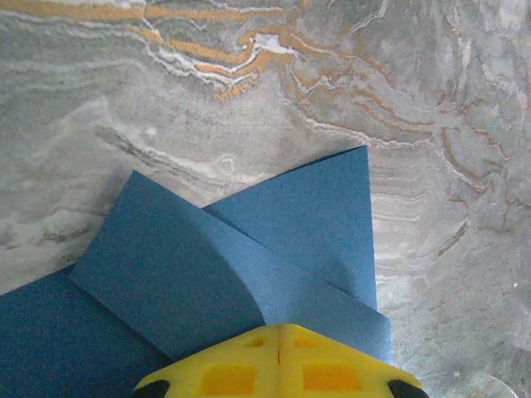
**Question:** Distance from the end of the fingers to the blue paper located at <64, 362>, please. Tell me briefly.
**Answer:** The blue paper located at <64, 362> lies roughly 50 mm from the fingertips.

